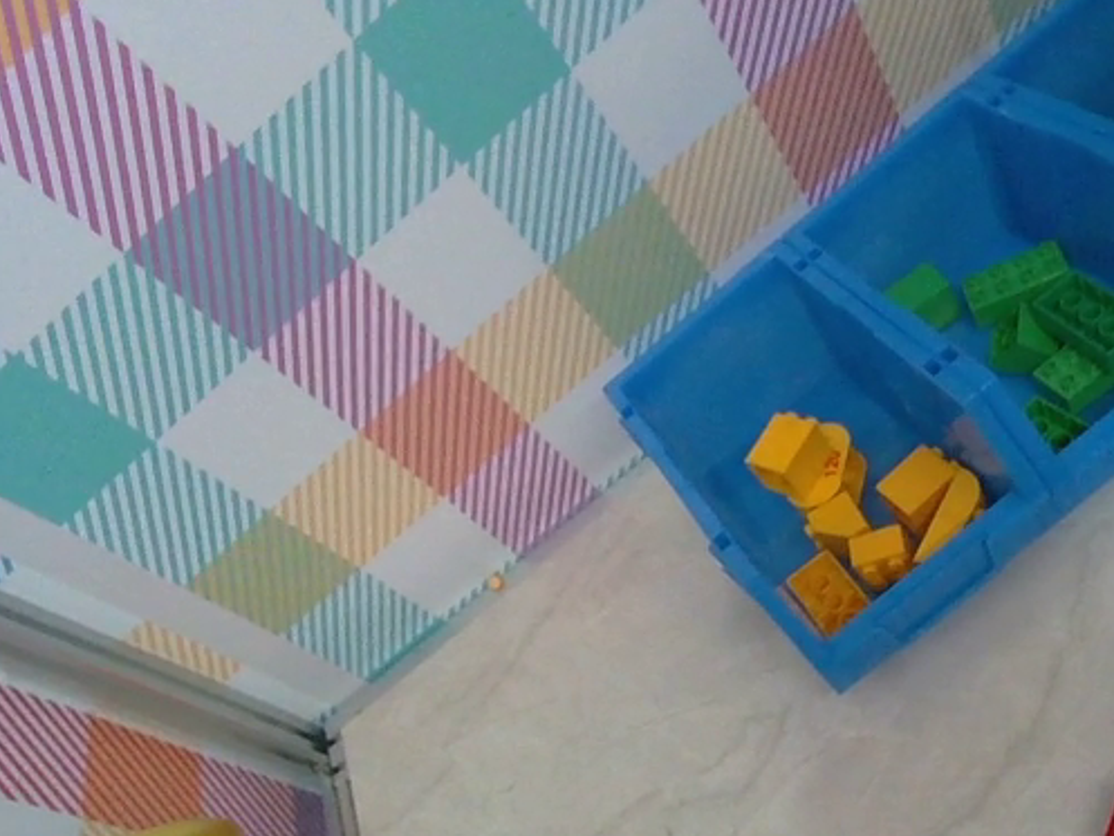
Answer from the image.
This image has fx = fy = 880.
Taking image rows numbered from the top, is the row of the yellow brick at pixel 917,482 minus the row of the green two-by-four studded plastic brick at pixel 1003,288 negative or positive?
positive
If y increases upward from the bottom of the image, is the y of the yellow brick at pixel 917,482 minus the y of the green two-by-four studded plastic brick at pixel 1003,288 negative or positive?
negative
